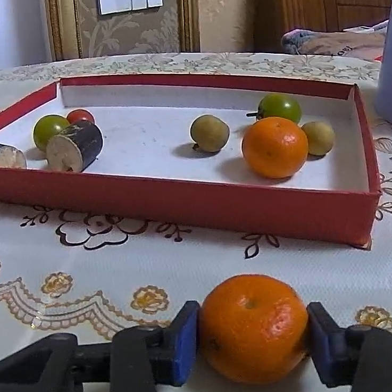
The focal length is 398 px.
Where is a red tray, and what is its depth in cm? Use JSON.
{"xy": [168, 201], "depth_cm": 22.0}
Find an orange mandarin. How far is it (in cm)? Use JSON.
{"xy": [253, 328], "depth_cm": 11.8}
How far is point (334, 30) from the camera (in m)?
1.247
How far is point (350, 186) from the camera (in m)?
0.263
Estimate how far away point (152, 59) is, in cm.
57.2
